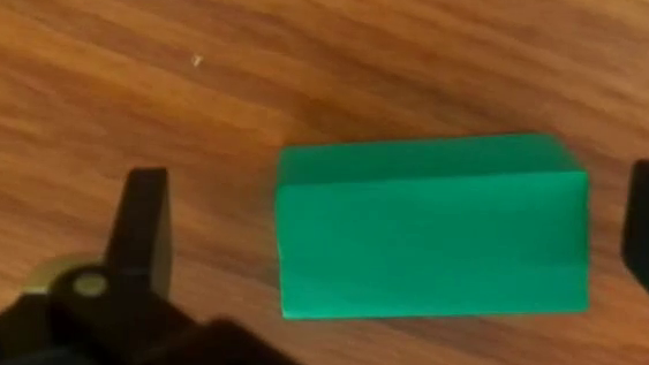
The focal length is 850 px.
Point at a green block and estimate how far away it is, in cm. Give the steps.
Position in the image: (429, 228)
Endpoints: (277, 231), (587, 221)
Size in pixels = √((587 - 277)² + (231 - 221)²) = 310 px
Real size ≈ 5.5 cm
Depth = focal length × real size / size in pixels = 850 × 5.5 / 310 = 15.1 cm
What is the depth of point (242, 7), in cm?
18.7
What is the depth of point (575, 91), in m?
0.184
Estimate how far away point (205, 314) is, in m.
0.202
